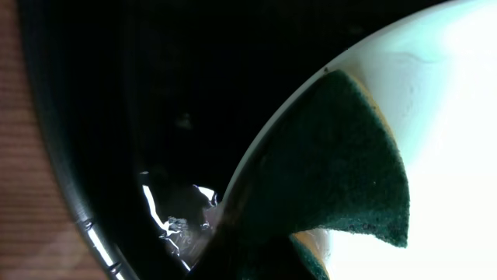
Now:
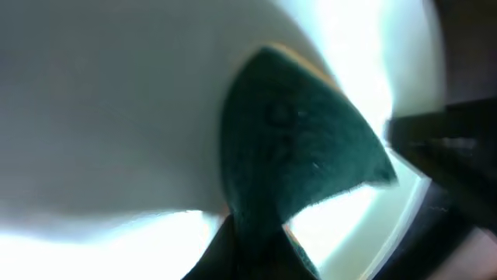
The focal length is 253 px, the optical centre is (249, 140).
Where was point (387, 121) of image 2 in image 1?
out of view
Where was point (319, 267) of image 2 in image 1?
out of view
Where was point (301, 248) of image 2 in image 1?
out of view
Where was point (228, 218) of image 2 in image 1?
on the gripper
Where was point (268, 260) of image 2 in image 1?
on the gripper
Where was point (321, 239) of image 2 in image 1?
out of view
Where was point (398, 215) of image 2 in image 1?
out of view
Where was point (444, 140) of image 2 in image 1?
out of view
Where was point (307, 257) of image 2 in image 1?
out of view
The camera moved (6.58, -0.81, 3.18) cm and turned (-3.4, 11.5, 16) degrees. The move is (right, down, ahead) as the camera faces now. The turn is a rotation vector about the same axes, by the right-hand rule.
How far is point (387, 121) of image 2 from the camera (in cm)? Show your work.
Same point in image 1: out of view, so can't triangulate
Depth ≈ 11.9 cm
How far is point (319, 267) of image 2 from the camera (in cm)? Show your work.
Same point in image 1: out of view, so can't triangulate
Depth ≈ 14.0 cm
